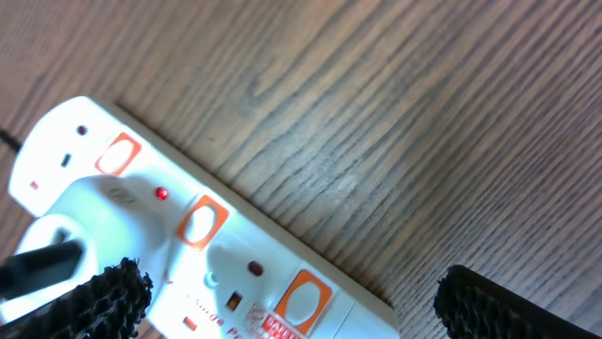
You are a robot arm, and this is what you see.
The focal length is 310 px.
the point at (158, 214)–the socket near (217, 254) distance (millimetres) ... 29
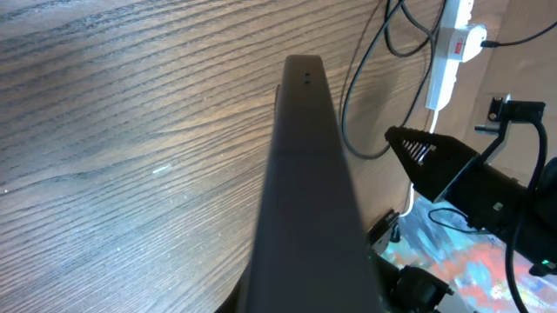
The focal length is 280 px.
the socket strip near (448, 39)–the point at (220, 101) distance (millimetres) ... 417
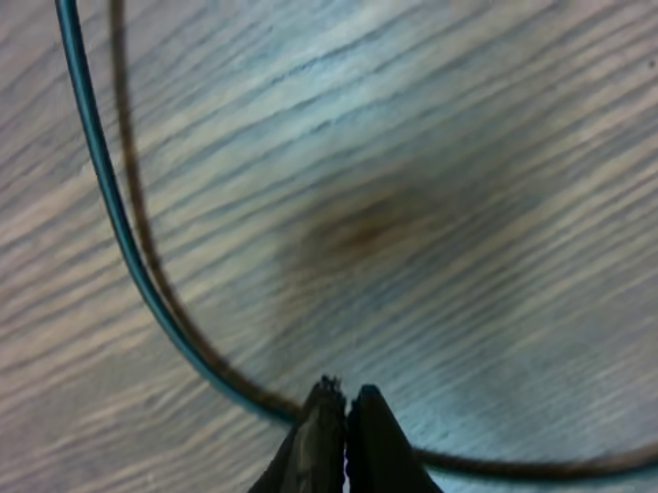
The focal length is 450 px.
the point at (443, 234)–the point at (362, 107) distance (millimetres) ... 45
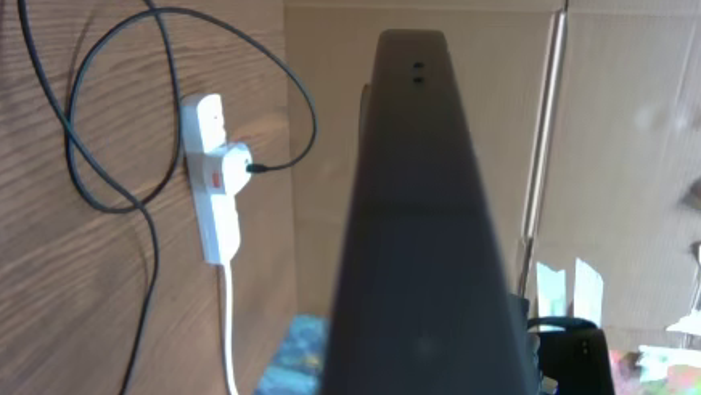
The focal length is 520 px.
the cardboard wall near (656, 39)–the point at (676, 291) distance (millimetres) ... 441
